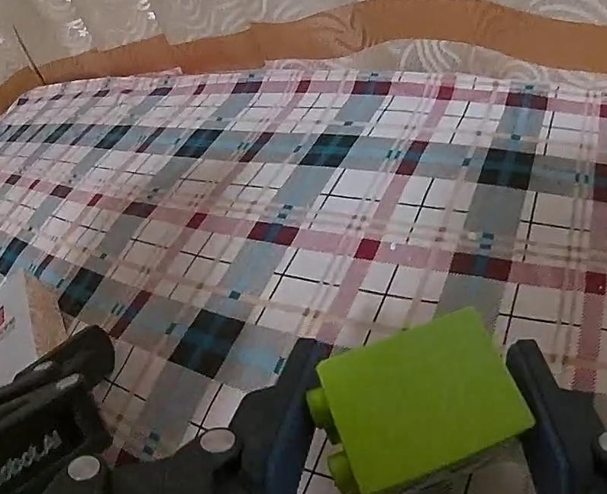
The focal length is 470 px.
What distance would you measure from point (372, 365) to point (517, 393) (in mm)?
31

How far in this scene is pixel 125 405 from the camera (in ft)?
0.516

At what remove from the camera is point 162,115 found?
299mm

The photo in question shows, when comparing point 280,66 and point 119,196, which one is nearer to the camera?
point 119,196

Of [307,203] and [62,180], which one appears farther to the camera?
[62,180]

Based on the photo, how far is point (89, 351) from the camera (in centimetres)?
15.3

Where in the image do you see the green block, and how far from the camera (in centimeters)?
[420, 418], 8.6 centimeters

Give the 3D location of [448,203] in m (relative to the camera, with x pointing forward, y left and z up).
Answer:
(0.180, -0.057, 0.017)

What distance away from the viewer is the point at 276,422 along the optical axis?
8.9cm

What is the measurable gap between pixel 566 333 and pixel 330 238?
9.5 centimetres

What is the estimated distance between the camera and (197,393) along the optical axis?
15.4 cm

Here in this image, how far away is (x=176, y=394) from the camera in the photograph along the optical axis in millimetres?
155

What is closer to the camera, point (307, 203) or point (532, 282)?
point (532, 282)

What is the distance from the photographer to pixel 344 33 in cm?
26.8

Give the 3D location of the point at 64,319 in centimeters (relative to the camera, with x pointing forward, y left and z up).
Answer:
(19.7, 11.3, -3.3)

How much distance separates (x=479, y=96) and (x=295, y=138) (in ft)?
0.323

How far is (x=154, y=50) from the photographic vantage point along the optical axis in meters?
0.340
